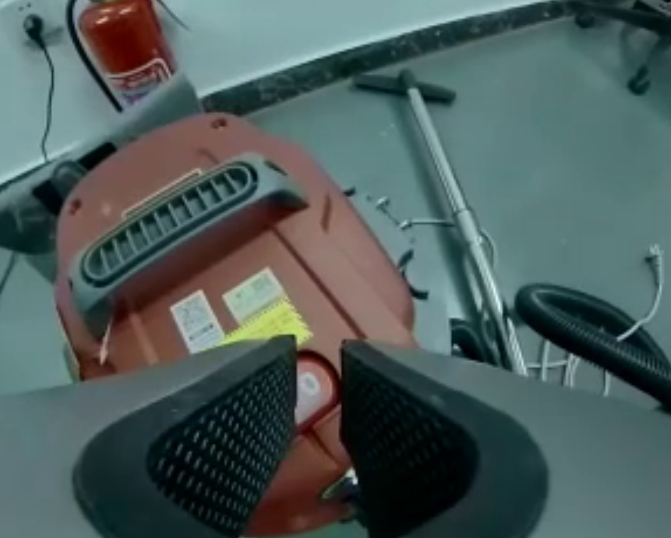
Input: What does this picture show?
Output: A robot gripper's two dark, textured fingers are held over a red vacuum cleaner on a grey floor.
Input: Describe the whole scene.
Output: Seen from above, a red machine with a grey handle and stickers on top sits on a grey floor, with two gripper fingers in the foreground. A metal tube with a dark floor head, a black ribbed hose and a pale cable lie to its right. A red fire extinguisher and a plug in a wall socket are at the upper left.
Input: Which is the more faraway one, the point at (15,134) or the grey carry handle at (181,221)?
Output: the point at (15,134)
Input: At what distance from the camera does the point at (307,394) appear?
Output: roughly 0.184 m
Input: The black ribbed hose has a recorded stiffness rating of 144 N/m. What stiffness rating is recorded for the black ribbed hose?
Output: The recorded stiffness rating is 144 N/m.
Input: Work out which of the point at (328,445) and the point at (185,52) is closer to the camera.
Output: the point at (328,445)
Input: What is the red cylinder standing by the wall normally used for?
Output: Putting out fires
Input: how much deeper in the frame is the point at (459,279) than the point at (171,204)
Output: roughly 0.489 m
